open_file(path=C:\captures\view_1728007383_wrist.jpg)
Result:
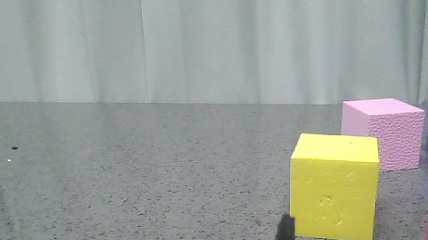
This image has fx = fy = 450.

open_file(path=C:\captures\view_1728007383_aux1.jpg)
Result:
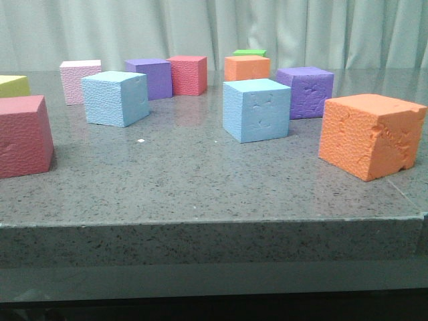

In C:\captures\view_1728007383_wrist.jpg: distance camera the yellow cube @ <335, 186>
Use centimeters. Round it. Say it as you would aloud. thirty-one centimetres
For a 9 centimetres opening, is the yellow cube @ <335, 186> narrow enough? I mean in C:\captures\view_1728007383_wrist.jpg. yes
